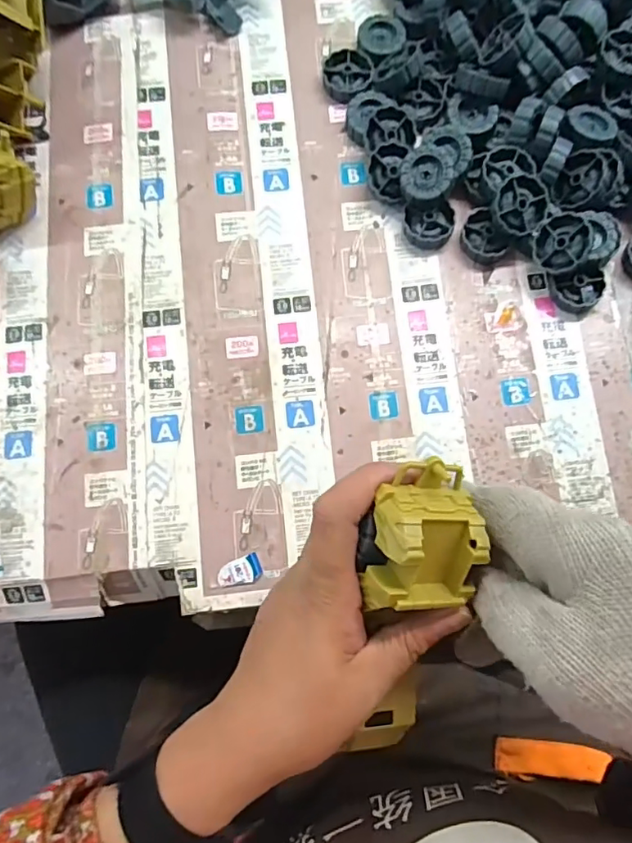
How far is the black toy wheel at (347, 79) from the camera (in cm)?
42.6
